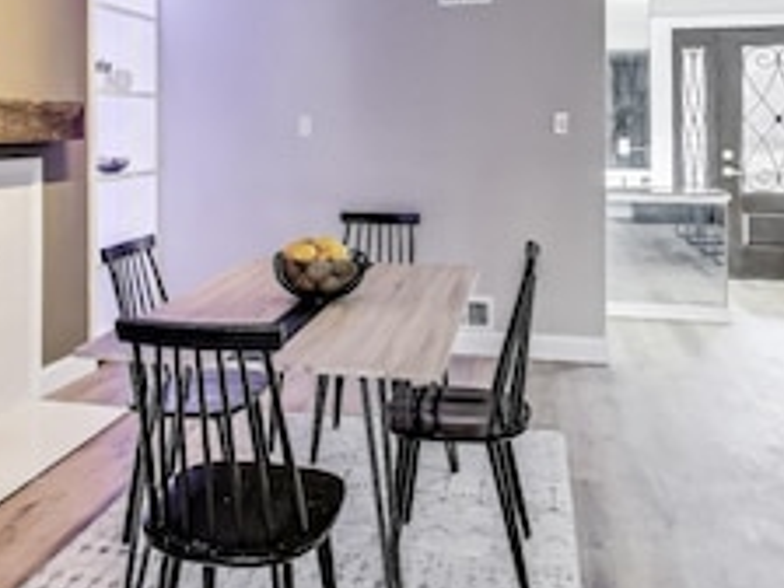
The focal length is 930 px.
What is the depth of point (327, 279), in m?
2.70
